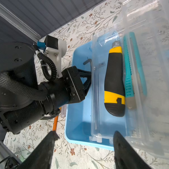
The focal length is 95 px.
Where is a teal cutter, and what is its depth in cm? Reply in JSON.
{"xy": [129, 65], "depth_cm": 18.6}
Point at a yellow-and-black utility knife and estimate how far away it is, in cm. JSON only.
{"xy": [114, 76], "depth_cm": 19.1}
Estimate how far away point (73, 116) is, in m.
0.273
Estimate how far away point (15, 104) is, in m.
0.114
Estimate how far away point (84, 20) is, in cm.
48.9
